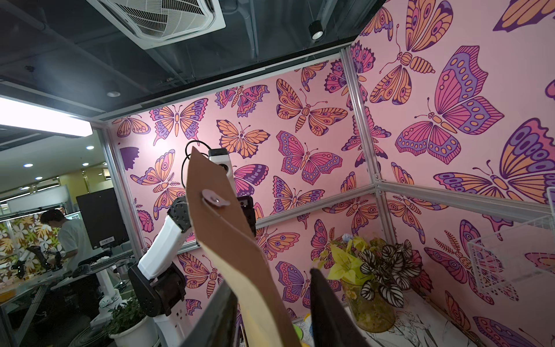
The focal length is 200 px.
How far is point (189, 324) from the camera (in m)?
0.540
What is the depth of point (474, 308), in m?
0.542
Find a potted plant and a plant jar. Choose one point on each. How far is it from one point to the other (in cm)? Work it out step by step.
Potted plant: pixel (374, 266), depth ≈ 57.8 cm
Plant jar: pixel (373, 312), depth ≈ 64.3 cm
Gap in the image plane ≈ 17.4 cm
Depth gap = 64.3 − 57.8 = 6.5 cm
Total distance = √(gap in the image plane² + depth gap²) = √(17.4² + 6.5²) = 18.6 cm
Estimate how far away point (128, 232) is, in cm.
78.6
